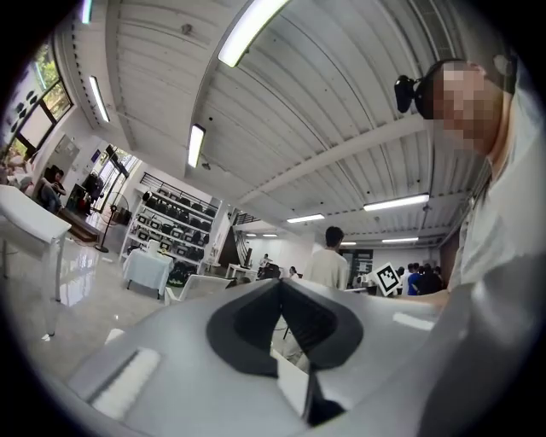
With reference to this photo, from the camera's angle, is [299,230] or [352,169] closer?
[352,169]

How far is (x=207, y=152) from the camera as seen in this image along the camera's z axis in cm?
239.4

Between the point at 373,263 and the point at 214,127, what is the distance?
7082mm

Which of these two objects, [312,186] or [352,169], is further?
[312,186]

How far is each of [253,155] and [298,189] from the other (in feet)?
4.191

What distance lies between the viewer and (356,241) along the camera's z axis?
459.0 centimetres

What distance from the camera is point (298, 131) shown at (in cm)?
162.7

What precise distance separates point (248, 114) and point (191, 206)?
108.67 inches

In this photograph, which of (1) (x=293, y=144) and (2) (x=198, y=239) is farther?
(2) (x=198, y=239)

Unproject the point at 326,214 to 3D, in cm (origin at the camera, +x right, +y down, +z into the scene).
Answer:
(159.6, -7.7, 383.5)

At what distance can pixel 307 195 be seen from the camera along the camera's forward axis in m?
3.153

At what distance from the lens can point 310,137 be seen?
1667 mm

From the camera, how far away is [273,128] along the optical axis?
1.664 meters

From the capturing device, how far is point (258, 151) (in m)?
2.157

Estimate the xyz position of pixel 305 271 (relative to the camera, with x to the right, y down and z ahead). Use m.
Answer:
(0.317, 0.561, 1.242)

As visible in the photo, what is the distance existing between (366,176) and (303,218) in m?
1.810

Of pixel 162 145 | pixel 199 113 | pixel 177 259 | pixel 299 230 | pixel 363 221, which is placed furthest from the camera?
pixel 299 230

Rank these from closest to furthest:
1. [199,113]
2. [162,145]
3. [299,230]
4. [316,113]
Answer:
[316,113] < [199,113] < [162,145] < [299,230]

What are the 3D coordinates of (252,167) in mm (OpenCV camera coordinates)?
(-465, -1053, 2620)

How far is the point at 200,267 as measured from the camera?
115.49 inches

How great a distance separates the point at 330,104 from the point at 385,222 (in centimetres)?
369.1

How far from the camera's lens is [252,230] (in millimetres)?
6655

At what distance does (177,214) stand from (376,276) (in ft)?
12.429
